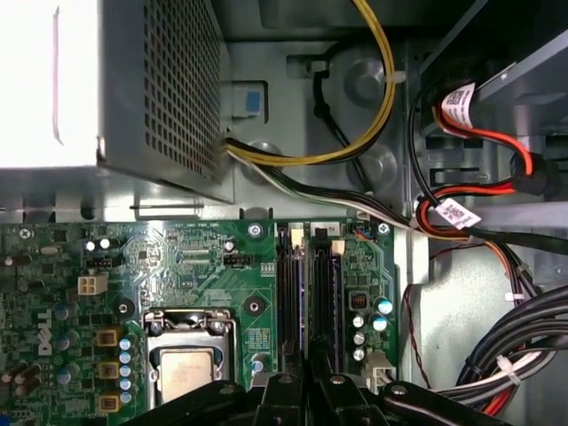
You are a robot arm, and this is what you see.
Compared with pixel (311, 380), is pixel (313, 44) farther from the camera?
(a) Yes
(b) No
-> (a) Yes
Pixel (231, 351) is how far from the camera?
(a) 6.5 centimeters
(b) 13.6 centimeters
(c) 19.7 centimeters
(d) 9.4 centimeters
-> (c) 19.7 centimeters
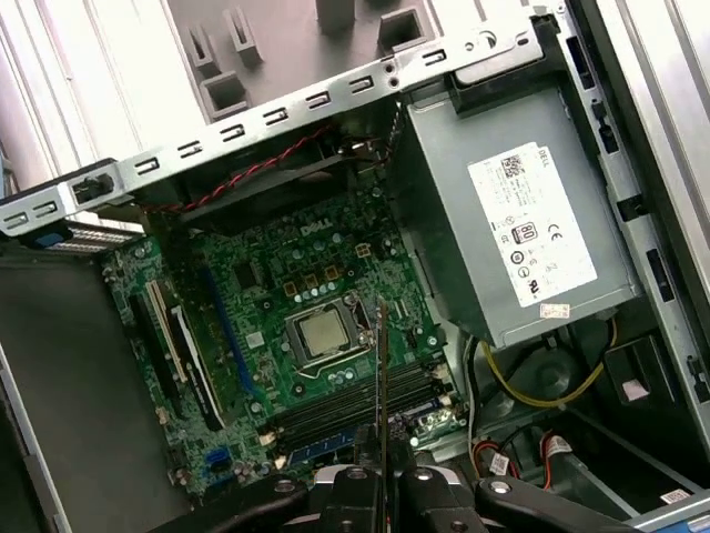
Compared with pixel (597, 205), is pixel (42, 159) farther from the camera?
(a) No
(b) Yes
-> (b) Yes
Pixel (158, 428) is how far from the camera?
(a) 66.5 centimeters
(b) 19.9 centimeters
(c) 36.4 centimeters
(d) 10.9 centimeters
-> (c) 36.4 centimeters
